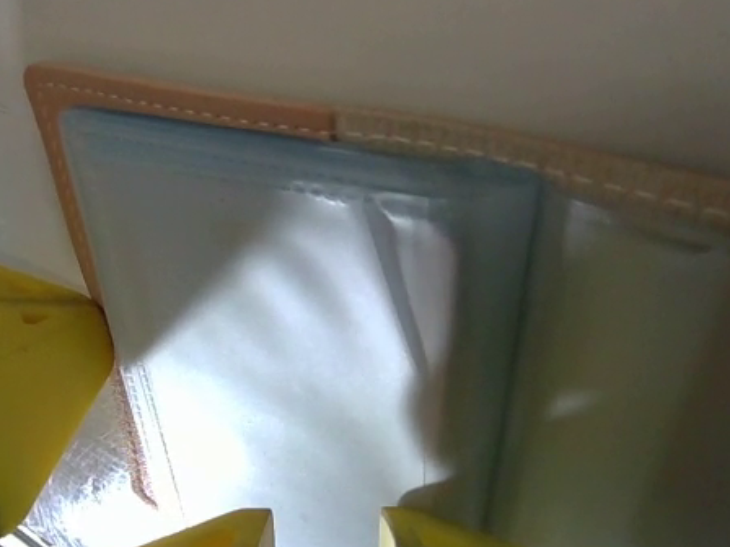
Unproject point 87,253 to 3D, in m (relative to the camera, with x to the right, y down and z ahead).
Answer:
(-0.052, -0.004, 0.117)

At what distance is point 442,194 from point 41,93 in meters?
0.075

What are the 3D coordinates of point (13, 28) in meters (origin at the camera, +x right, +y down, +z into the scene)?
(-0.058, -0.040, 0.103)

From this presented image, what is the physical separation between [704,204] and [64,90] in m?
0.092

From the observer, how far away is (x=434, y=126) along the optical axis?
0.073m

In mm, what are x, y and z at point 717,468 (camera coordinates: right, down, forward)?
(39, 22, 72)

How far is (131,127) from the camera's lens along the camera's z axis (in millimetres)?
93

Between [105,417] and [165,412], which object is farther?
[105,417]

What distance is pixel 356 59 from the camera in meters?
0.075

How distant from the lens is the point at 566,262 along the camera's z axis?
7.1 centimetres

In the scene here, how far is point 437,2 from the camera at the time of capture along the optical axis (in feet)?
0.221

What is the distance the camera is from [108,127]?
0.312 ft

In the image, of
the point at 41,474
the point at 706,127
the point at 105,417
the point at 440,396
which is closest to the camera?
the point at 706,127

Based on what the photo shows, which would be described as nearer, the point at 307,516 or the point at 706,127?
the point at 706,127

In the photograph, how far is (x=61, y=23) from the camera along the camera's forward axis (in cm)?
9.7

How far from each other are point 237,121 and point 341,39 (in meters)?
0.020

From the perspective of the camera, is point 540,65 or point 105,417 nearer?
point 540,65

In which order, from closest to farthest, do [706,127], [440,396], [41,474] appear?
[706,127]
[440,396]
[41,474]

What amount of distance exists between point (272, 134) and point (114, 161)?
28mm

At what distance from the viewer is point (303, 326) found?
0.287ft

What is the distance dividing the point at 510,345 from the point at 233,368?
4.5cm

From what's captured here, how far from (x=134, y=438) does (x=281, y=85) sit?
0.097m

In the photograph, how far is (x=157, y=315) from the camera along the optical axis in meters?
0.107
